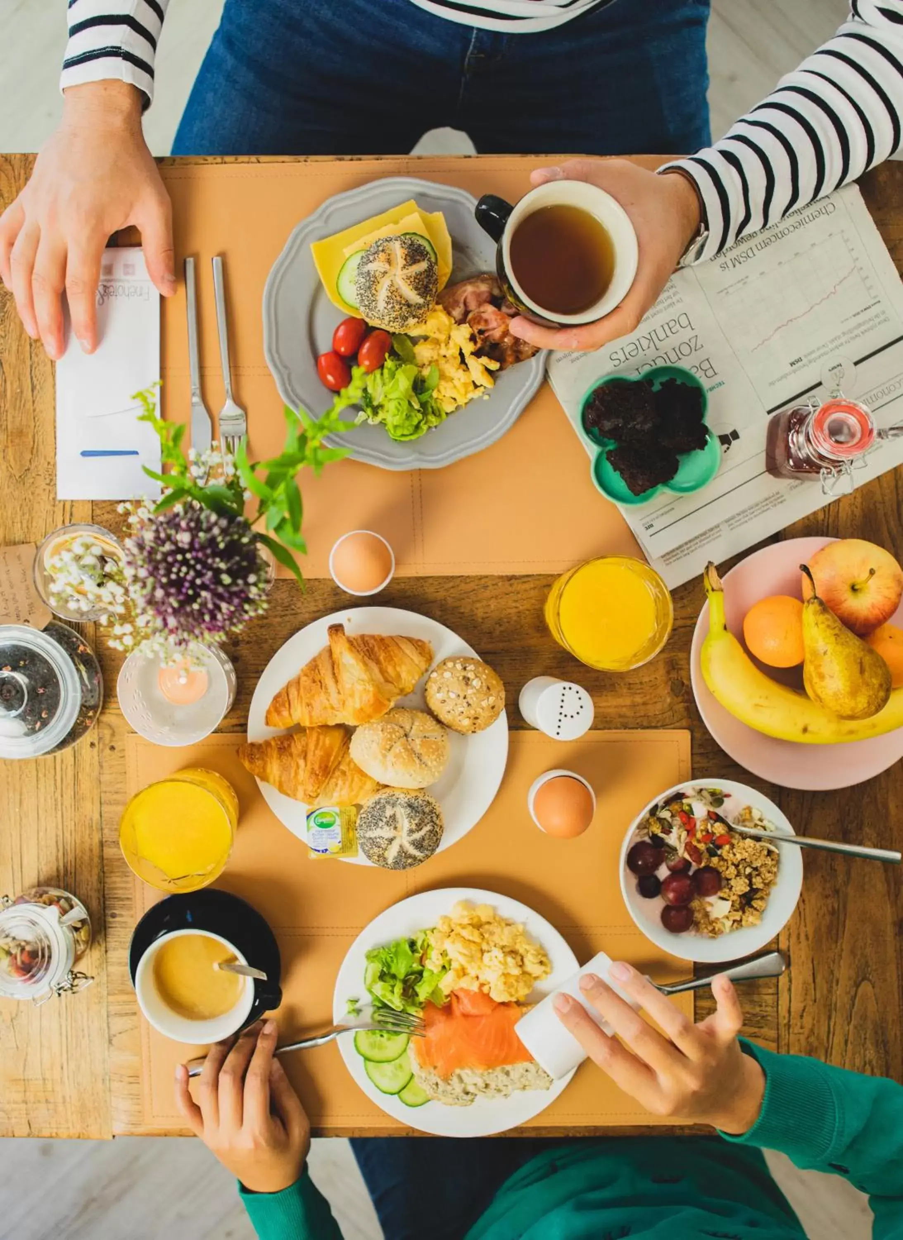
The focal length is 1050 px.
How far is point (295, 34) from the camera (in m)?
0.969
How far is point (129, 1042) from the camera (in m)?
0.905
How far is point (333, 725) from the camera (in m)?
0.907
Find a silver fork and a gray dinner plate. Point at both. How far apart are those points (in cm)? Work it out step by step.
Silver fork: at (347, 1026), depth ≈ 90.1 cm
Gray dinner plate: at (319, 320), depth ≈ 89.9 cm
Difference across the image ≈ 60.5 cm
Depth difference = 90.1 − 89.9 = 0.2 cm
Distance = √(difference across the image² + depth difference²) = √(60.5² + 0.2²) = 60.5 cm
